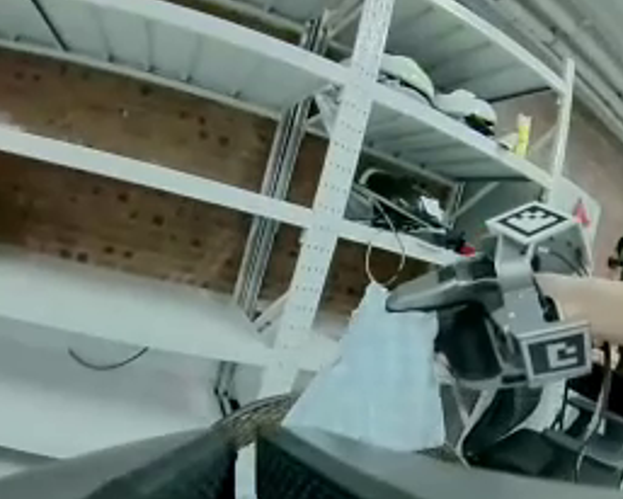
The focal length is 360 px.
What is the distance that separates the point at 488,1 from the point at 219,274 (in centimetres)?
207.8

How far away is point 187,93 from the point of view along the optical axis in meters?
1.425

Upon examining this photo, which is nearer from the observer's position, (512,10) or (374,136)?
(374,136)

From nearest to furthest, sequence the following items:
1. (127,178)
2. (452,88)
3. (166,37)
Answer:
(127,178)
(166,37)
(452,88)

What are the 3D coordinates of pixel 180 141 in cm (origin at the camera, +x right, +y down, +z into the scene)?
(-55.0, -46.7, 144.8)

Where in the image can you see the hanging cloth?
(376,381)

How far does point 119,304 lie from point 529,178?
1574 millimetres

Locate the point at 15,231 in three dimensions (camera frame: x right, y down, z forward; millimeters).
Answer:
(-1230, -75, 1218)

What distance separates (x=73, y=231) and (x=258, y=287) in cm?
84.0

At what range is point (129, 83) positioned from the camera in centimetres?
131.9

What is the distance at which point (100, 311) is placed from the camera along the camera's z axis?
928 mm

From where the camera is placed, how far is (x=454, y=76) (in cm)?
163.1

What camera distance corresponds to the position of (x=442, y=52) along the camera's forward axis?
1.442 meters

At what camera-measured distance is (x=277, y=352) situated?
105.1 centimetres

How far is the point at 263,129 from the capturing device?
62.38 inches

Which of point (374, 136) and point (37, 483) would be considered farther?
point (374, 136)

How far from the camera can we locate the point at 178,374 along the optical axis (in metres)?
1.522

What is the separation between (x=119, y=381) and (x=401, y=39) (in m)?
1.849
